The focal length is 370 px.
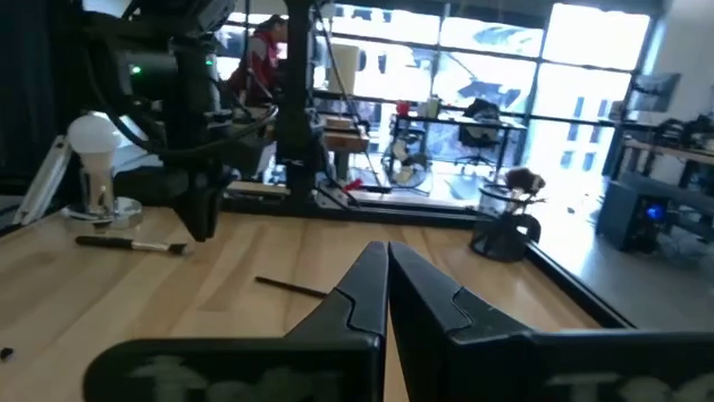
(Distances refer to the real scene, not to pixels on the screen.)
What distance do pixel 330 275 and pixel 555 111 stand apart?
15.285 feet

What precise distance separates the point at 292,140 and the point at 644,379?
0.574 m

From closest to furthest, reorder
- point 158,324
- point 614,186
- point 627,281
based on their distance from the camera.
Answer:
point 158,324 → point 627,281 → point 614,186

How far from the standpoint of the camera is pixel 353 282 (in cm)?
7.8

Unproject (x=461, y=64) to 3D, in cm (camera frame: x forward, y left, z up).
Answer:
(424.7, -121.1, 158.7)

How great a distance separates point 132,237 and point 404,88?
161.24 inches

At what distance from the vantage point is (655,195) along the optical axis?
276.6cm

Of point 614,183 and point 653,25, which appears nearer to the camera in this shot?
point 614,183

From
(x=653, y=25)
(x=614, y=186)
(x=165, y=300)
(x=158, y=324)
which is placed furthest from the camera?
(x=653, y=25)

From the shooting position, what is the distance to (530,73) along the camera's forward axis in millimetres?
4246

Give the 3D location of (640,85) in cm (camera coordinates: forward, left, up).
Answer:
(343.7, -268.5, 109.0)

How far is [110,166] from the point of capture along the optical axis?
51.1cm

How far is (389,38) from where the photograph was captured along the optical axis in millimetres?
4167

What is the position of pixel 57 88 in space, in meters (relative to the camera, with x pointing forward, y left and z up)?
(0.544, 0.447, 0.169)

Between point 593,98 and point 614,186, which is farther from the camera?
point 593,98

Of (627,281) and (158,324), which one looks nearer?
(158,324)

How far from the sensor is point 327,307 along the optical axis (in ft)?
0.220

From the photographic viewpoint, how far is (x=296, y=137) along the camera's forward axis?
1.909ft

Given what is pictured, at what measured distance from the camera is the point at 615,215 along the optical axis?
9.771ft

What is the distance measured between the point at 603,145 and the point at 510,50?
5.070ft

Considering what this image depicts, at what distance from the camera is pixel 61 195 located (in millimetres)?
566

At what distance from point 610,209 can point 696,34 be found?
1.863 meters

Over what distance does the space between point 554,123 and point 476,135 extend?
0.957 m
